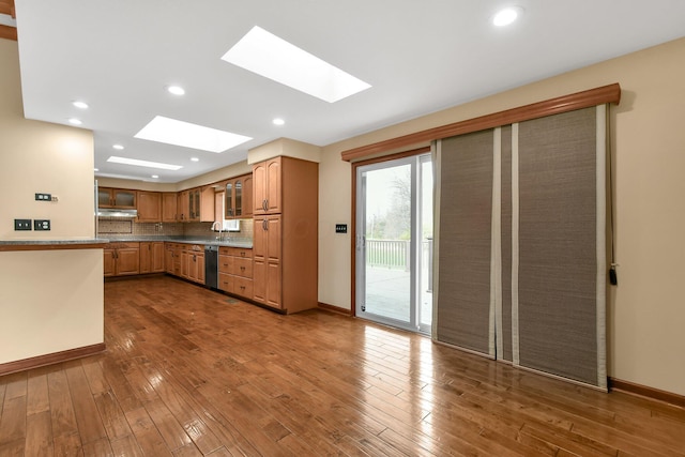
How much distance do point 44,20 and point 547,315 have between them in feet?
13.4

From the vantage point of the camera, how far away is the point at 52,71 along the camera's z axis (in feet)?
7.77

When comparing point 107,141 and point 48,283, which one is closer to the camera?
point 48,283

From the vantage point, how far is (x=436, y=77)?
2.54 meters

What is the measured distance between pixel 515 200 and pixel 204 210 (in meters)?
6.33

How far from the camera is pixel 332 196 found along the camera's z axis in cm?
450

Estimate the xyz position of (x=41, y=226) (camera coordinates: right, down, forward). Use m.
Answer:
(-3.22, -0.02, 3.17)

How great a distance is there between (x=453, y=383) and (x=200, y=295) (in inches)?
185

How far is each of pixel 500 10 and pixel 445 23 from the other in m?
0.30

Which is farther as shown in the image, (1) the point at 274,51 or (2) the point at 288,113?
(2) the point at 288,113

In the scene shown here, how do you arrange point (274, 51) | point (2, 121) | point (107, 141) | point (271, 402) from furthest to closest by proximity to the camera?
1. point (107, 141)
2. point (2, 121)
3. point (274, 51)
4. point (271, 402)

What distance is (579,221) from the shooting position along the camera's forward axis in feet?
7.74

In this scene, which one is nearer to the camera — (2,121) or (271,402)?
(271,402)

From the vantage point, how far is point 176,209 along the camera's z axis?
26.5 ft

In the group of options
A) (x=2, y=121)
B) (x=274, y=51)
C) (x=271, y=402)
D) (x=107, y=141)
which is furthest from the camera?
(x=107, y=141)

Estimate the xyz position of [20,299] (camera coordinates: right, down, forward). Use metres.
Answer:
(-2.89, 0.64, 2.67)

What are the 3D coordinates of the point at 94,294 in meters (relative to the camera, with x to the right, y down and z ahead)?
(-2.53, 0.68, 3.03)

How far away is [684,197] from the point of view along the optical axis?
2.02m

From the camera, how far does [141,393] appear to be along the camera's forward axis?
2.21 metres

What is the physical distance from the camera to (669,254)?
81.8 inches

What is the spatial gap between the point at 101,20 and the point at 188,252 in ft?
18.2

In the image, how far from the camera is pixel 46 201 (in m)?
3.20

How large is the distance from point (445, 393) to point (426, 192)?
2270mm
